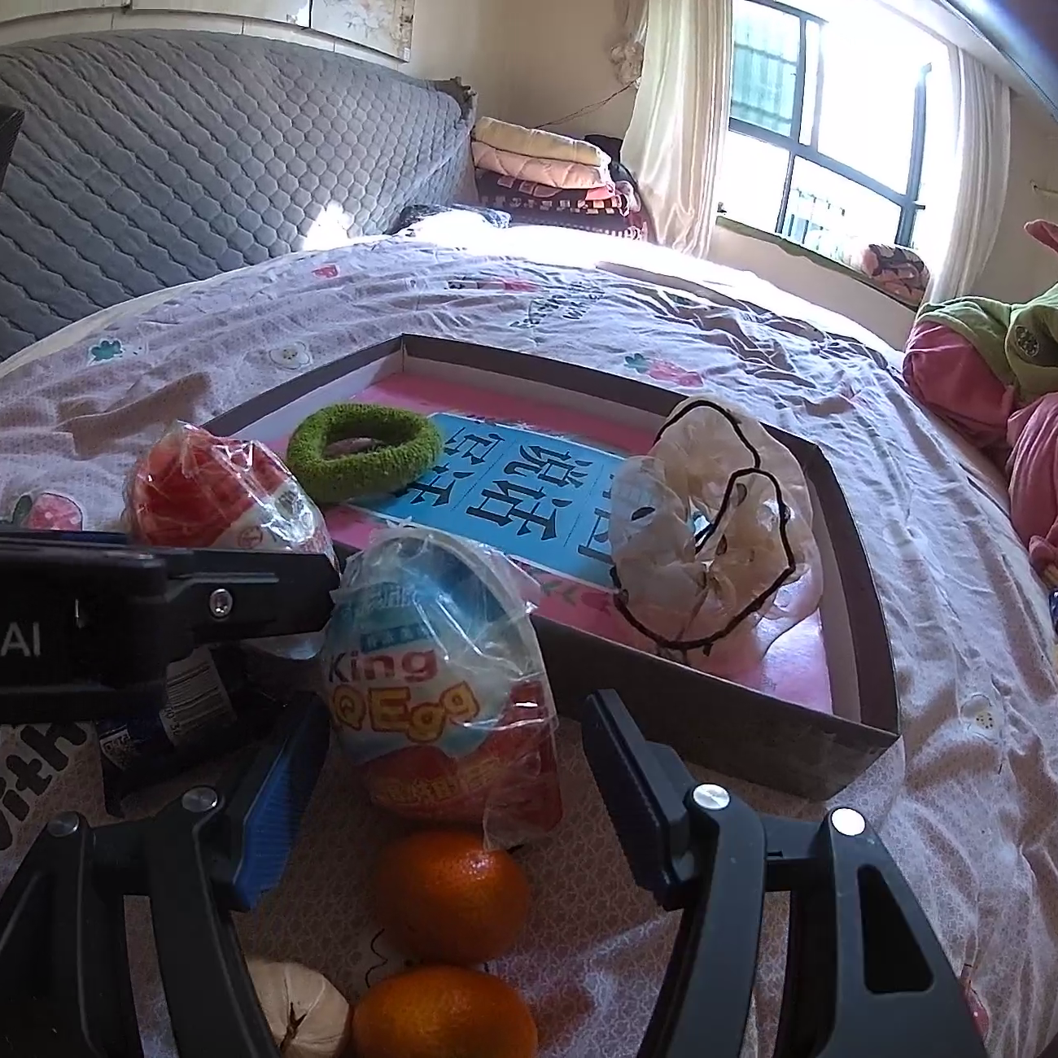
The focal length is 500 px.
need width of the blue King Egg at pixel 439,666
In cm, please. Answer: approximately 4.8 cm
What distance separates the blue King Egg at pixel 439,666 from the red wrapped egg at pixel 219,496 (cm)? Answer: approximately 6.7 cm
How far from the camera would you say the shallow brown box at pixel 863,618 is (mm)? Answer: approximately 148 mm
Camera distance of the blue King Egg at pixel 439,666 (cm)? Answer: approximately 9.4 cm
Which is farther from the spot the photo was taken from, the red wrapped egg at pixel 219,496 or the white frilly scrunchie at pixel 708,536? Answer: the white frilly scrunchie
